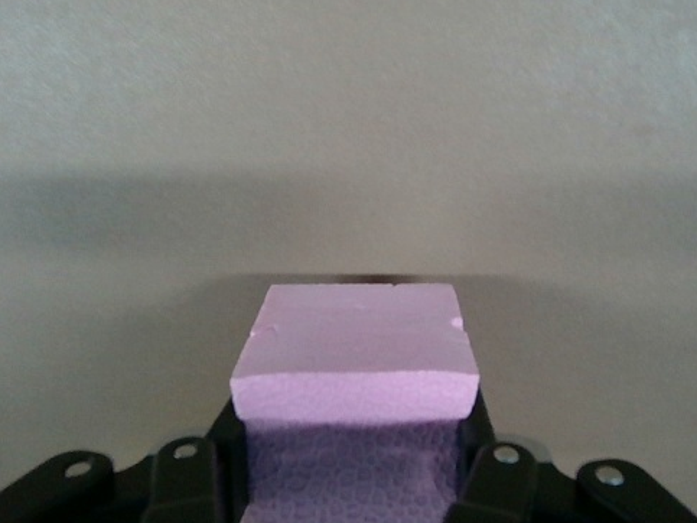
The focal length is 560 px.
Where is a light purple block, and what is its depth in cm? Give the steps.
Pixel: (335, 354)
Endpoints: (241, 355), (470, 353)
Span in pixels = √((470 - 241)² + (355 - 353)²) = 229 px
True span ≈ 5.6 cm
Distance from the camera = focal length × true span / span in pixels = 560 × 5.6 / 229 = 13.7 cm
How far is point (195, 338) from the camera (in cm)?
22.3
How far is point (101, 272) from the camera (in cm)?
22.0
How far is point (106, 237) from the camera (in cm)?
21.8
